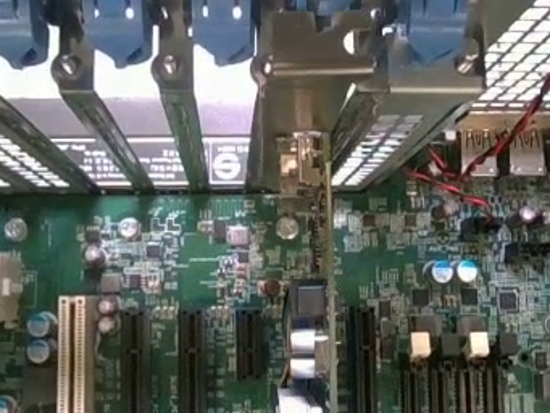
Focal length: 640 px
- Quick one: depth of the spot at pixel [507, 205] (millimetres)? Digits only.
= 246
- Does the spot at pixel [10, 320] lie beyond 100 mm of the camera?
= Yes.
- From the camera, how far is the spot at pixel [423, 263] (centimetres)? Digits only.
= 24.2
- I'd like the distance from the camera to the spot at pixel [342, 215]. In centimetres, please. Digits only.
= 24.4
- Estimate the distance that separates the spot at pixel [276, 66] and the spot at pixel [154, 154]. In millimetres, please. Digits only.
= 65
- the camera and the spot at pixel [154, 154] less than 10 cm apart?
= No.
